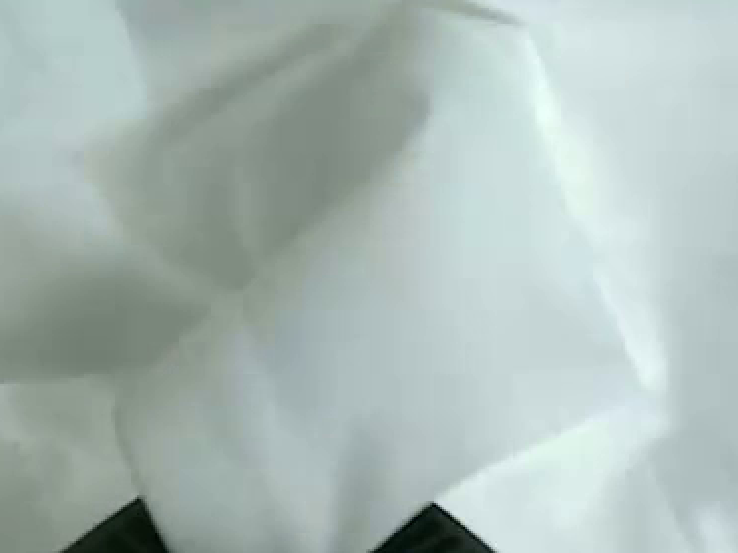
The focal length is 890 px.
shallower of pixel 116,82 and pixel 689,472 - Pixel 116,82.
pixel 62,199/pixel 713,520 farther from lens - Pixel 713,520.
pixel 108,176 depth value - 15.0 cm.
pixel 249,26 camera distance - 14.9 cm.
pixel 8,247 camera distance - 14.9 cm.
